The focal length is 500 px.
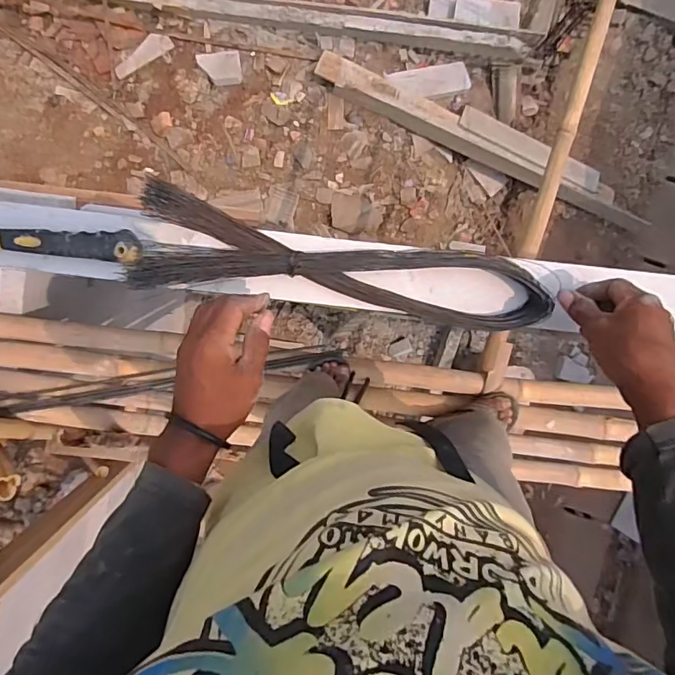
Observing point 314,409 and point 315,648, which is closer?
point 315,648

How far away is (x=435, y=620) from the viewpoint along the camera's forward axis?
0.790 ft

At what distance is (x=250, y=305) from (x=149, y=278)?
14.3 centimetres

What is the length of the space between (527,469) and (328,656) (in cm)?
128.6

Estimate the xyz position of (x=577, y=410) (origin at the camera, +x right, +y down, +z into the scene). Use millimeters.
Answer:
(596, 171, 1317)

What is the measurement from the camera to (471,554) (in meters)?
0.297

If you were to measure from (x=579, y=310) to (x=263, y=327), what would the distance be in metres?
0.297

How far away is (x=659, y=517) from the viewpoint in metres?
0.394

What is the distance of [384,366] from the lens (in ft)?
4.344

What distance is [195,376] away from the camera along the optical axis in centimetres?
40.8

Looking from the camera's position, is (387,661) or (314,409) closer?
(387,661)

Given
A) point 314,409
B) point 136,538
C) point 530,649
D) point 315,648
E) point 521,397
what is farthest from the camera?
point 521,397

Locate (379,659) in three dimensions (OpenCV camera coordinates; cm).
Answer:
(1.6, 12.5, 21.5)

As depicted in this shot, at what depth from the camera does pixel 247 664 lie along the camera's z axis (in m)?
0.201

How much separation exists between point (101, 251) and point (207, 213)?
11.8cm

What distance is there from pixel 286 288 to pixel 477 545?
0.328m

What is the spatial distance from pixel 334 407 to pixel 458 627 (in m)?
0.264

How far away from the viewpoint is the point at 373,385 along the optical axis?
132.8cm

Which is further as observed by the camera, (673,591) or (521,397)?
(521,397)

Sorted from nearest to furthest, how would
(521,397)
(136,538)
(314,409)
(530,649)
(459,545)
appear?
(530,649) → (459,545) → (136,538) → (314,409) → (521,397)

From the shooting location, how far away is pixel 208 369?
0.404m

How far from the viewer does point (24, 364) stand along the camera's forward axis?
4.480 ft

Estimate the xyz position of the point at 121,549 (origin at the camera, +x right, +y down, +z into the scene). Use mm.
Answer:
(-153, 146, 364)
